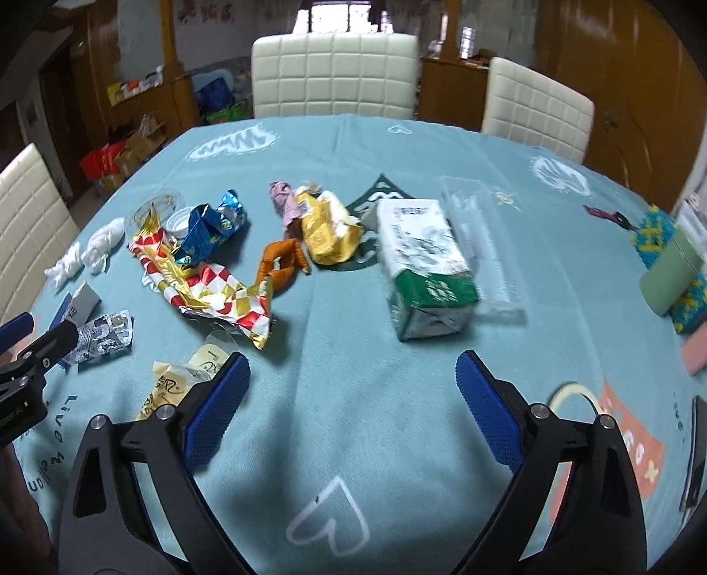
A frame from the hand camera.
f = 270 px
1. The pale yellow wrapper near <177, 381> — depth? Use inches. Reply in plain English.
The pale yellow wrapper near <177, 381> sits 4.6 inches from the camera.
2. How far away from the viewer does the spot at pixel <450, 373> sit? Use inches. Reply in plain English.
The camera is separated from the spot at pixel <450, 373> by 6.2 inches.
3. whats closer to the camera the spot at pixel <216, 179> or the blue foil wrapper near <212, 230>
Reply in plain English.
From the camera's viewpoint, the closer of the spot at pixel <216, 179> and the blue foil wrapper near <212, 230> is the blue foil wrapper near <212, 230>.
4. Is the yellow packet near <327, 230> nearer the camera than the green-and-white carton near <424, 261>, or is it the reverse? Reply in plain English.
From the camera's viewpoint, the closer of the yellow packet near <327, 230> and the green-and-white carton near <424, 261> is the green-and-white carton.
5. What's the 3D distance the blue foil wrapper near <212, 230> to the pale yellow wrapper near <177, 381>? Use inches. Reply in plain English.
Between the blue foil wrapper near <212, 230> and the pale yellow wrapper near <177, 381>, the distance is 4.5 inches.
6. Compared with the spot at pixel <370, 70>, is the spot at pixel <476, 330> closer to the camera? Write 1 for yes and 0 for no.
1
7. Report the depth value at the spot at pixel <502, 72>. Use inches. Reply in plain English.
The spot at pixel <502, 72> is at a depth of 17.8 inches.
